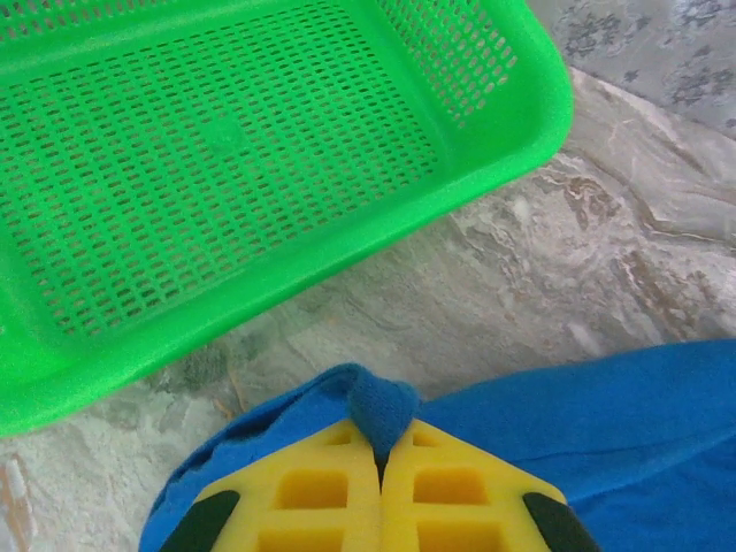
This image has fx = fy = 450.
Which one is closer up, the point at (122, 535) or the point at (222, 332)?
the point at (222, 332)
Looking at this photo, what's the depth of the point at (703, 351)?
about 327 mm
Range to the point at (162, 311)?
about 268 mm
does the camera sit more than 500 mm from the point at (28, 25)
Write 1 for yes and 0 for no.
0
